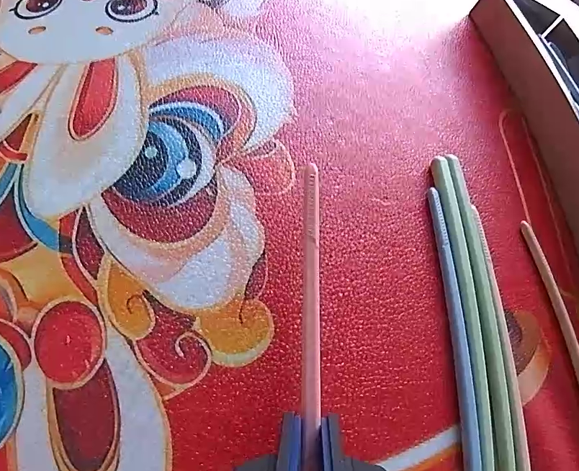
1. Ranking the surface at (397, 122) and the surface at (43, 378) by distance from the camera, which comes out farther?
surface at (397, 122)
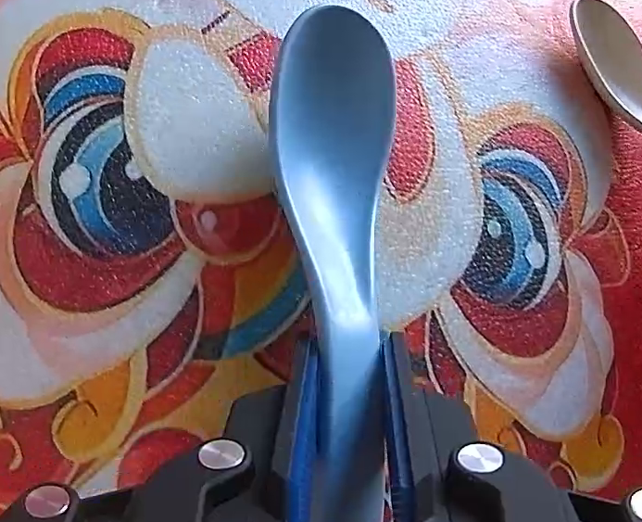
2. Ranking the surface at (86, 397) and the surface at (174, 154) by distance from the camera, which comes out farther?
surface at (174, 154)
